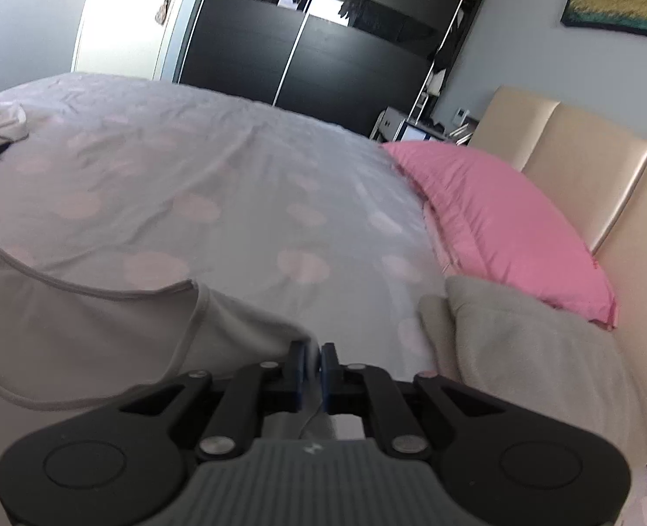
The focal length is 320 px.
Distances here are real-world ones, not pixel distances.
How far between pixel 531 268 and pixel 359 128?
1859 millimetres

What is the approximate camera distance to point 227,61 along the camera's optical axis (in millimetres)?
1761

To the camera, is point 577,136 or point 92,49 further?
point 92,49

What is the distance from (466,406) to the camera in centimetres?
7.2

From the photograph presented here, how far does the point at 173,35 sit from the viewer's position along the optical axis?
1612mm

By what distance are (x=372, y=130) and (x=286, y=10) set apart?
3.390 ft

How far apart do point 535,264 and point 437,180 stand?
0.933ft

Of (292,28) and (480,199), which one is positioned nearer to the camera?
(480,199)

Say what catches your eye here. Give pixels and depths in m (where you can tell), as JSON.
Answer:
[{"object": "beige headboard", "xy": [582, 175], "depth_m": 0.681}, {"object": "beige folded cloth", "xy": [529, 341]}, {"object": "pink pillow", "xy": [494, 215], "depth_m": 0.583}]

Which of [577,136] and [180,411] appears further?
[577,136]

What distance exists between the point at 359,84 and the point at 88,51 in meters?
2.025

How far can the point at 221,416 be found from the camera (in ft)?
0.212

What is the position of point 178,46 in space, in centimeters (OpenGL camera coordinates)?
(-95.6, 145.5, -166.5)

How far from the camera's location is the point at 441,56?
74.52 inches

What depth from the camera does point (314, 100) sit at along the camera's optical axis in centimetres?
197.5

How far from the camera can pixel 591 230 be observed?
0.644 meters

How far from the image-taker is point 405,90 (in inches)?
78.01

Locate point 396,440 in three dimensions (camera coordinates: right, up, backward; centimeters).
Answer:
(1.5, -3.5, -5.7)
